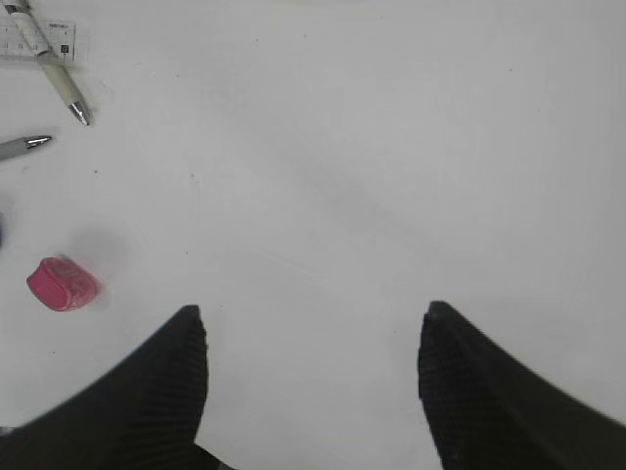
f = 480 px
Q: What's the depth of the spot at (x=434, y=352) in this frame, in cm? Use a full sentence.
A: Measured from the camera, the spot at (x=434, y=352) is 10.7 centimetres away.
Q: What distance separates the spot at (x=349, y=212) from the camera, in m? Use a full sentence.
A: The depth of the spot at (x=349, y=212) is 0.349 metres.
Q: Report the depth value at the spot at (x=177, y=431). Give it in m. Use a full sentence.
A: The range from the camera to the spot at (x=177, y=431) is 0.097 metres.
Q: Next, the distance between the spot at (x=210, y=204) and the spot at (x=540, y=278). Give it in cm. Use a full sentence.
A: A string stretched from the spot at (x=210, y=204) to the spot at (x=540, y=278) would measure 24.7 centimetres.
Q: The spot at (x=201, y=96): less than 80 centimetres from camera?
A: yes
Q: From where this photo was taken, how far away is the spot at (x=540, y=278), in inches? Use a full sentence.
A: From the viewpoint of this photo, the spot at (x=540, y=278) is 13.9 inches away.
